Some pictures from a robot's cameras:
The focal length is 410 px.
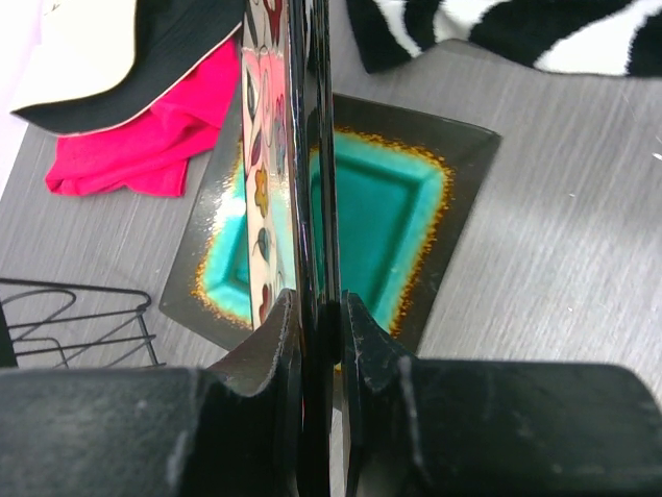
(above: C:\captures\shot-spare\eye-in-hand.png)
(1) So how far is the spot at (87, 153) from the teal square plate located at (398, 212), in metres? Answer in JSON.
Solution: {"answer_m": 0.322}
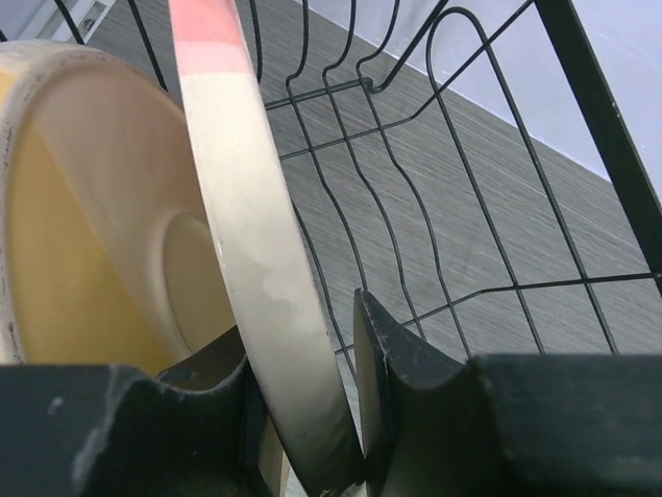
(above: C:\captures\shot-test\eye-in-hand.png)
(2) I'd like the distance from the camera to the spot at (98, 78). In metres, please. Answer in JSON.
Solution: {"answer_m": 0.132}
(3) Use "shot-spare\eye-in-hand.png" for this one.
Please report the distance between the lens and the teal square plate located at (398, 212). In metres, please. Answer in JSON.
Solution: {"answer_m": 0.286}
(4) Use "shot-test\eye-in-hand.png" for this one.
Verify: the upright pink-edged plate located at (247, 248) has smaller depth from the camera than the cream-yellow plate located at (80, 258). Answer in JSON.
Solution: {"answer": true}
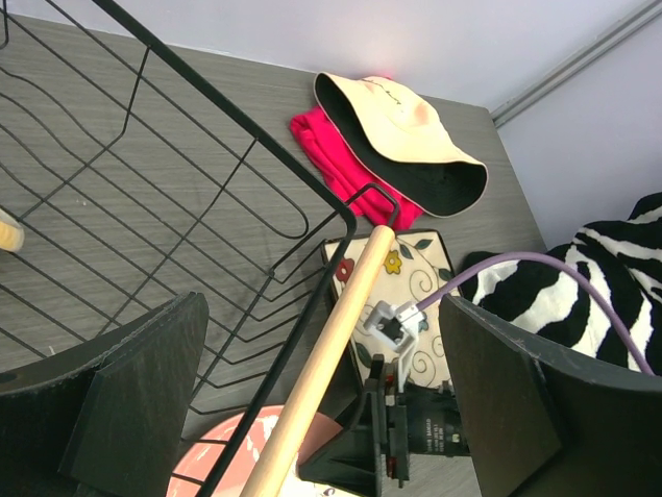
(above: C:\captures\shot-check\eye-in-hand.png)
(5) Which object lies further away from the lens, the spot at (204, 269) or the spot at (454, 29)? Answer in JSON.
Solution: {"answer": "spot at (454, 29)"}
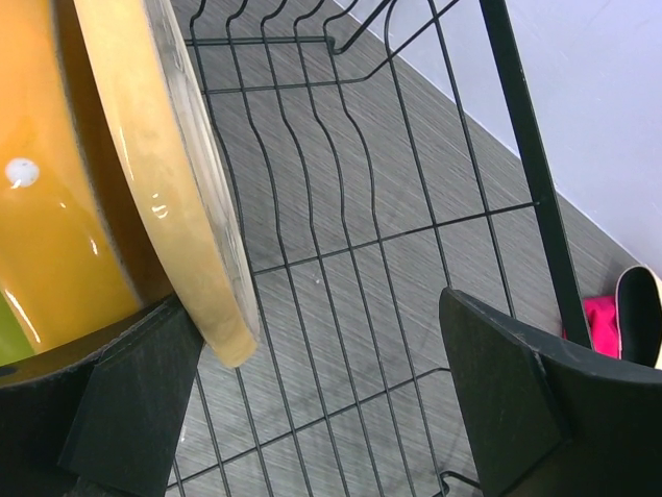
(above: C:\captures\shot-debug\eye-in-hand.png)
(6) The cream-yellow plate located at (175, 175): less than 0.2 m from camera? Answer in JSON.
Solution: {"answer": true}
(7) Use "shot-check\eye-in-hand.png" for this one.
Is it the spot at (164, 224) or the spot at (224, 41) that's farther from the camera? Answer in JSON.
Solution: {"answer": "spot at (224, 41)"}
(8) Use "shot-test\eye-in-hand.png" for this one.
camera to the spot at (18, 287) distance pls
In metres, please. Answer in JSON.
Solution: {"answer_m": 0.082}
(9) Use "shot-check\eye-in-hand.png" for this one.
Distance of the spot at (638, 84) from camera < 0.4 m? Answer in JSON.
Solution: {"answer": false}
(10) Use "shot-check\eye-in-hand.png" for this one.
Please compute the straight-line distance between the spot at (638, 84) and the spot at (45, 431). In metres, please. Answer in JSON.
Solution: {"answer_m": 0.969}
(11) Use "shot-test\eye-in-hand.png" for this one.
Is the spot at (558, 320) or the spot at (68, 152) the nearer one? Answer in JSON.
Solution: {"answer": "spot at (68, 152)"}
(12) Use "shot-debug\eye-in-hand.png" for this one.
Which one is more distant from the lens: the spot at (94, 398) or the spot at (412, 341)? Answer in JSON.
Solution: {"answer": "spot at (412, 341)"}
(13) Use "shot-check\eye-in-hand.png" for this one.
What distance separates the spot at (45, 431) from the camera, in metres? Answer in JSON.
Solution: {"answer_m": 0.064}
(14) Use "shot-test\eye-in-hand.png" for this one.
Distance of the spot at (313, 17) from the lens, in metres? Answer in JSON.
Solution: {"answer_m": 0.312}
